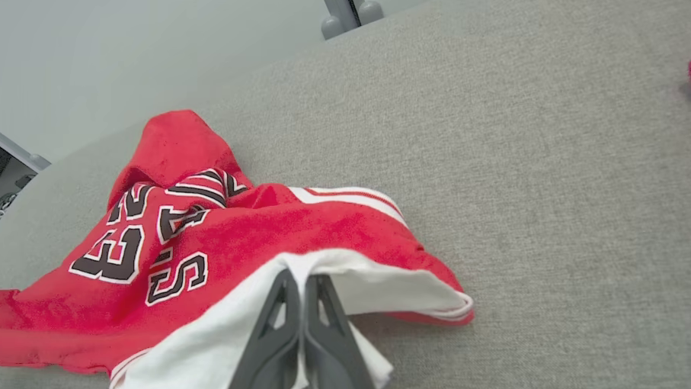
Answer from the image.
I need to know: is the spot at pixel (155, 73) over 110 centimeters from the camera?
no
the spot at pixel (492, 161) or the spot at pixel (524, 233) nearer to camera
spot at pixel (524, 233)
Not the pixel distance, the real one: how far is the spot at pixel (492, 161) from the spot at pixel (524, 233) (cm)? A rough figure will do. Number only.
5
